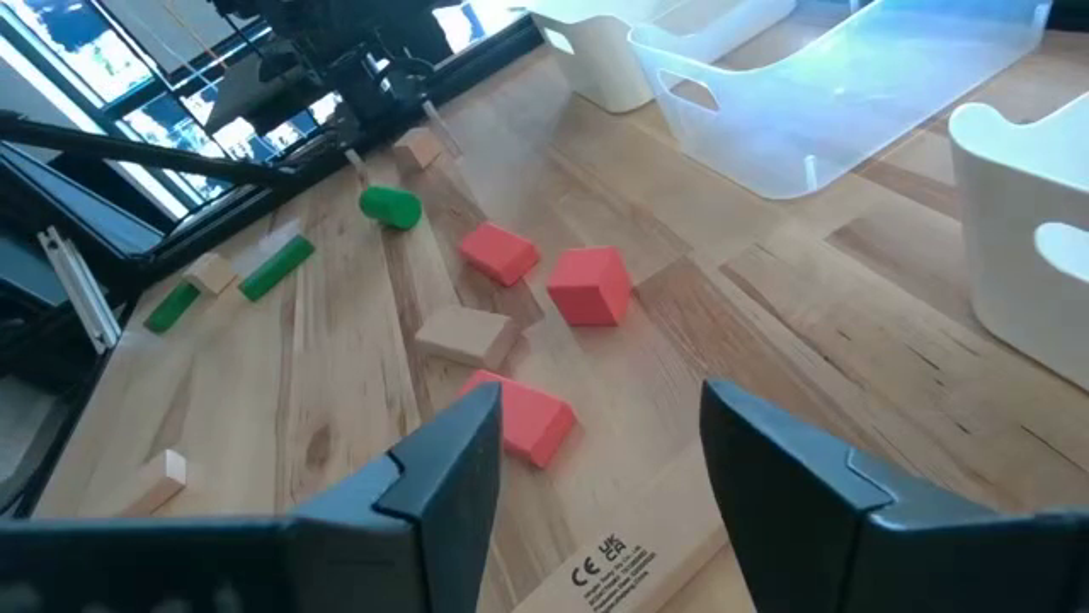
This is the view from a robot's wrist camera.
(1) With depth measured from the camera, does `depth(the red block at 591,281) < depth(the pale wooden block at 210,273)` hold?
Solution: yes
(2) If you number the objects in this photo along a horizontal line so that the pale wooden block at 210,273 gets a smaller number than the red block at 591,281, do you start counting from the left or right?
Solution: left
(3) Suppose something hits the pale wooden block at 210,273 on the side opposite the red block at 591,281. Does the pale wooden block at 210,273 move left or right in the image?
Solution: right
(4) To get the red block at 591,281 sharp after focusing on the pale wooden block at 210,273, would the focus have to move farther out?
Solution: no
